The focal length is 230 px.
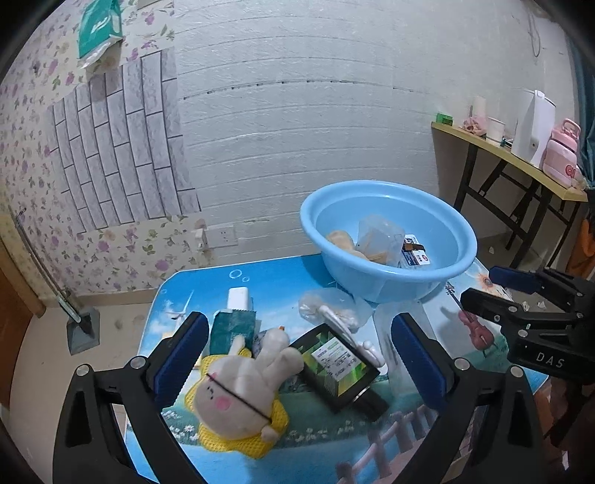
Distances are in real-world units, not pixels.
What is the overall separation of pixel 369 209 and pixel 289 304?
22.3cm

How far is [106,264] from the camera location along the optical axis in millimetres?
781

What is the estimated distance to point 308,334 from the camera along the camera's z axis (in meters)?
0.230

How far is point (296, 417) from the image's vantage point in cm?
17.8

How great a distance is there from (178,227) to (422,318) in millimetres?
816

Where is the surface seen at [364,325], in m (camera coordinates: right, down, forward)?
(0.081, 0.095, 0.263)

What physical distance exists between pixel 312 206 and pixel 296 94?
0.472m

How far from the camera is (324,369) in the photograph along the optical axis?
0.654 feet

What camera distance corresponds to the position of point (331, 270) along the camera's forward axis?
0.302 meters

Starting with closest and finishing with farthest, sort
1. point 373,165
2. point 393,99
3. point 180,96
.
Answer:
point 180,96
point 393,99
point 373,165

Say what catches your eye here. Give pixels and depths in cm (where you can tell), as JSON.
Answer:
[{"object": "green label", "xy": [335, 365], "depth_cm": 20.2}, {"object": "green tissue pack", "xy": [232, 328], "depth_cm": 23.0}, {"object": "folding side table", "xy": [519, 163]}, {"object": "light blue basin", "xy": [387, 276], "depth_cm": 20.3}, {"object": "white block", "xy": [238, 298], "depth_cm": 25.9}, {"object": "white plush rabbit", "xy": [242, 387], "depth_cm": 14.8}]

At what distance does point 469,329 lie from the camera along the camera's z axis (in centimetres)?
23.3

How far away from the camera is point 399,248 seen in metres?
0.270

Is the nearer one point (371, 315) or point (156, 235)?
point (371, 315)

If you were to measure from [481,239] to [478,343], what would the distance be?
136.9cm

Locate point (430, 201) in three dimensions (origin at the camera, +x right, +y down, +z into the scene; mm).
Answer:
(227, -83, 340)

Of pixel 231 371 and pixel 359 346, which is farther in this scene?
pixel 359 346

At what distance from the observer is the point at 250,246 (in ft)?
2.882
